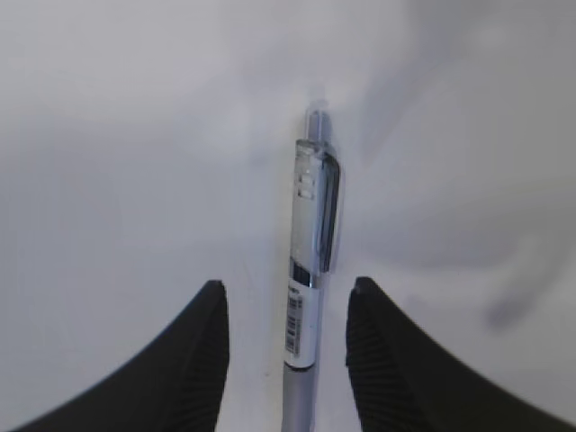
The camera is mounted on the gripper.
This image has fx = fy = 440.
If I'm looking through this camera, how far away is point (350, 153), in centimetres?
15.7

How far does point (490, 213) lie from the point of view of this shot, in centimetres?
16.1

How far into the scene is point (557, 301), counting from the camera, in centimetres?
16.9

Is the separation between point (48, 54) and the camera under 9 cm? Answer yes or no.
no

